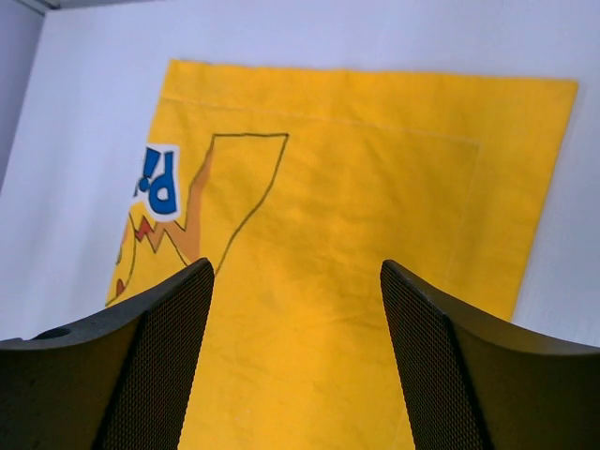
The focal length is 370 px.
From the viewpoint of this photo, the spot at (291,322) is 28.9 centimetres away.
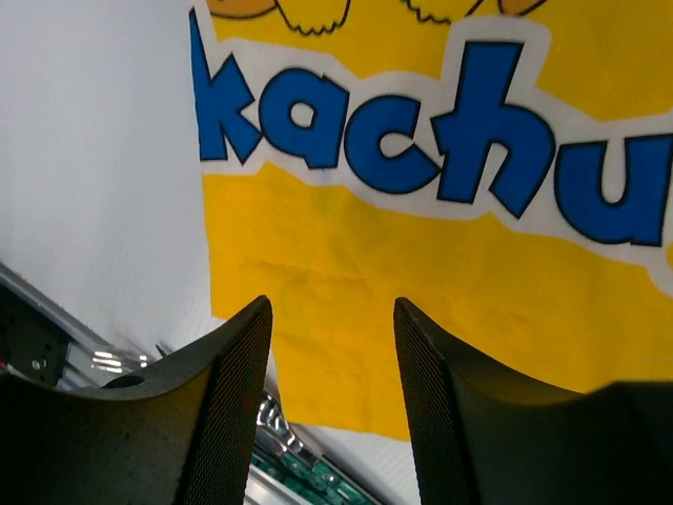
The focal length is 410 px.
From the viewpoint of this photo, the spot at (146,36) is 22.2 centimetres away.
